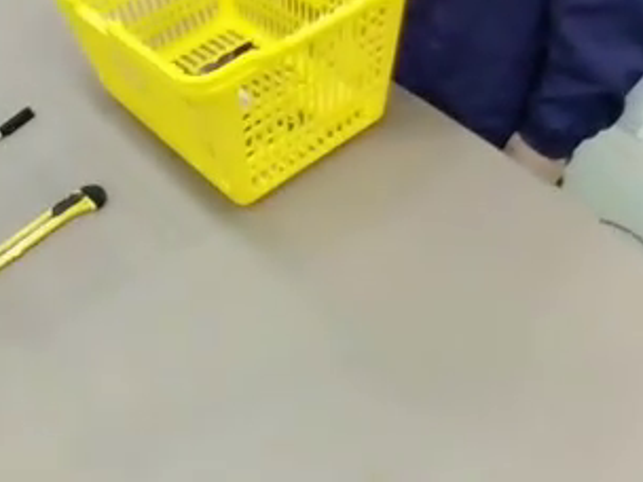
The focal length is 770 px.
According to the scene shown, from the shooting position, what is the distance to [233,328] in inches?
26.63

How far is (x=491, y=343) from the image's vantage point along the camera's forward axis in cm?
61.1

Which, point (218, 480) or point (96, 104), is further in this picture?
point (96, 104)

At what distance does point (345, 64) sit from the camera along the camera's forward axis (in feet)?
2.168

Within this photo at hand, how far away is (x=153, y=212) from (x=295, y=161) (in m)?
0.168

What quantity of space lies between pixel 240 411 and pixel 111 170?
0.352 metres

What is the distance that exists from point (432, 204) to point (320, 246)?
0.365 feet

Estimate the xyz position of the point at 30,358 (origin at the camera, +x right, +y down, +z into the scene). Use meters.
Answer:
(-0.279, 0.113, 0.702)

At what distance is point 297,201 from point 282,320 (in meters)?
0.134

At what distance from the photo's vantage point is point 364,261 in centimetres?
68.8

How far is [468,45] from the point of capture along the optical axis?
725 millimetres

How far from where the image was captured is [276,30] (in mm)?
860

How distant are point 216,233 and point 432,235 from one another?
0.689 ft

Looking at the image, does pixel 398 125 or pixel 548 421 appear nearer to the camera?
pixel 548 421

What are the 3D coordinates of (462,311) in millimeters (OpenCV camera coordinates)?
(118, 58, 636)

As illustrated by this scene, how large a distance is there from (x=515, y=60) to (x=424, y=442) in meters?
0.366

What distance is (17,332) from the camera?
72.6 cm

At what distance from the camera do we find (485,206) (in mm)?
695

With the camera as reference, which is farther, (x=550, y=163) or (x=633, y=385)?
(x=550, y=163)

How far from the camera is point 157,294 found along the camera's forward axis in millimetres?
717

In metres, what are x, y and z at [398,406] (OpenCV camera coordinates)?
(0.062, 0.129, 0.595)
